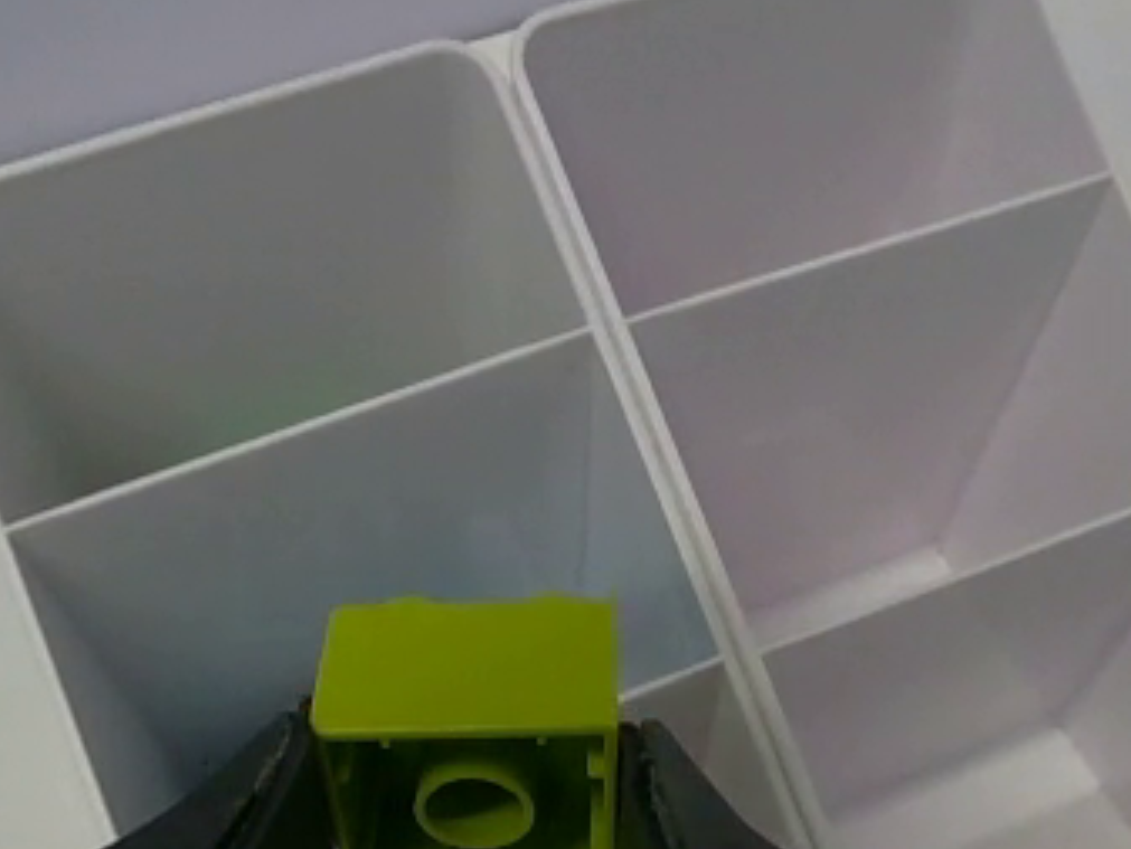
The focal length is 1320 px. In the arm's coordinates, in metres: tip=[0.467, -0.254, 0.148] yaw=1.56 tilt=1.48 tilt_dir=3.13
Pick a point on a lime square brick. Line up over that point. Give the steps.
Lime square brick: pixel (468, 719)
Going straight down, the gripper lands at: (473, 741)
Offset right in the image ≈ 0.001 m
Offset up in the image ≈ -0.007 m
Image right, in the arm's axes = (cos(yaw), sin(yaw)) = (cos(1.56), sin(1.56)) = (0.011, 1.000)
Image up, in the arm's axes = (-sin(yaw), cos(yaw)) = (-1.000, 0.011)
Move = offset right * image right + offset up * image up = 0.001 * (0.011, 1.000) + (-0.007) * (-1.000, 0.011) = (0.007, 0.001) m
New position = tip + move = (0.467, -0.254) + (0.007, 0.001) = (0.474, -0.253) m
Length of the move = sqrt(0.007^2 + 0.001^2) = 0.007 m
Lined up already (within 0.02 m)? 0.007 < 0.02, so yes
